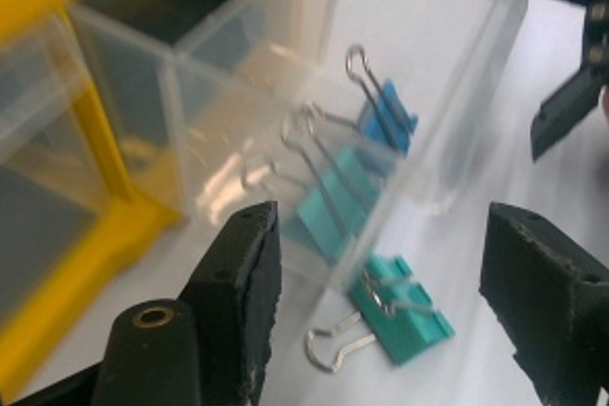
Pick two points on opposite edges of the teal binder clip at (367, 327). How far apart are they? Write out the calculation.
Physical size ≈ 5.6 cm
Opposite edges: (315, 365), (423, 288)
Apparent size = sqrt((423 - 315)^2 + (365 - 288)^2) = 133 px
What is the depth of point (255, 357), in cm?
7.9
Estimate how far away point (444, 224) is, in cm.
22.3
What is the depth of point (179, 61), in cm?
11.0
